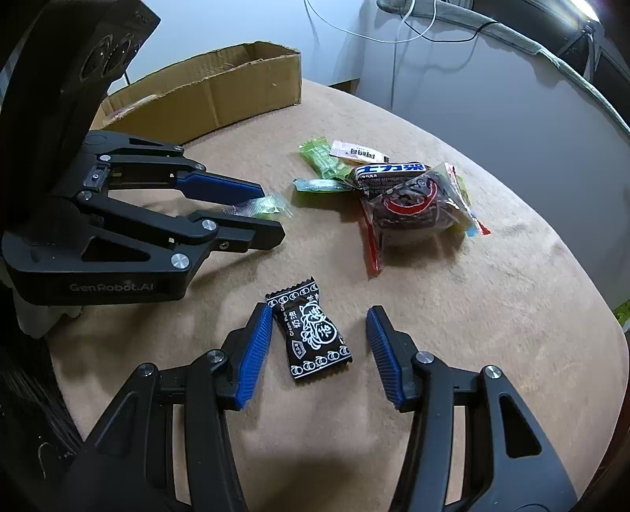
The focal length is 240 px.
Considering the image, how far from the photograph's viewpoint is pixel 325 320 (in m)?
0.114

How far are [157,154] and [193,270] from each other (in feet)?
0.300

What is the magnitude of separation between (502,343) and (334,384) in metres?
0.109

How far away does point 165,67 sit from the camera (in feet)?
0.740

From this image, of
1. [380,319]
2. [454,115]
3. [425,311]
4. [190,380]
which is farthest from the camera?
[454,115]

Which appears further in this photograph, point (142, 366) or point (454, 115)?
point (454, 115)

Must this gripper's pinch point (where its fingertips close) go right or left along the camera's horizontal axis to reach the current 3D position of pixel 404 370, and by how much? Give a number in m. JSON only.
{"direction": "right", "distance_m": 0.029}

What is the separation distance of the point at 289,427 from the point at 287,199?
14.0 cm

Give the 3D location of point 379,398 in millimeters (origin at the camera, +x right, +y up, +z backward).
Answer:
(31, -74, -101)

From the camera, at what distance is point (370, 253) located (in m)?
0.144

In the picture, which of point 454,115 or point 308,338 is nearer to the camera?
point 308,338

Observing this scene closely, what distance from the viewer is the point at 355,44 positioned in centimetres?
50.2

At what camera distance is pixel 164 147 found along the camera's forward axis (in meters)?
0.125

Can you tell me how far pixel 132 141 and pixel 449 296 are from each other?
0.223 meters

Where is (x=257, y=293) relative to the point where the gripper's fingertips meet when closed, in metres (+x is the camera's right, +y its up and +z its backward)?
(-0.034, 0.012, 0.000)

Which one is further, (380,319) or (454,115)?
(454,115)

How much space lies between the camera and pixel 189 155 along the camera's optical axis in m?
0.195

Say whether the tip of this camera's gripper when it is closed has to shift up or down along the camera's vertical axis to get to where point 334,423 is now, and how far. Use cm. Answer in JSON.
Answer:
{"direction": "down", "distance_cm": 4.7}

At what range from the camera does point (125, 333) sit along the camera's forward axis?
4.31 inches

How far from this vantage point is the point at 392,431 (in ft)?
0.298

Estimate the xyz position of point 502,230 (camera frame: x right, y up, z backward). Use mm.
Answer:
(152, 15, -156)

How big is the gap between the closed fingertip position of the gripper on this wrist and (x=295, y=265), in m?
0.032

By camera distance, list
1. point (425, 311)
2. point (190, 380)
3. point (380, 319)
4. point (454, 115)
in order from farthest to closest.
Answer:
point (454, 115)
point (425, 311)
point (380, 319)
point (190, 380)

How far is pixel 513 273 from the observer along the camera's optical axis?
0.136 m

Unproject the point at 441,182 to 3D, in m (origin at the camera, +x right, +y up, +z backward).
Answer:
(0.072, 0.039, -0.124)

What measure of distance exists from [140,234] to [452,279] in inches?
6.58

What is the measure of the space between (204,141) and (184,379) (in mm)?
218
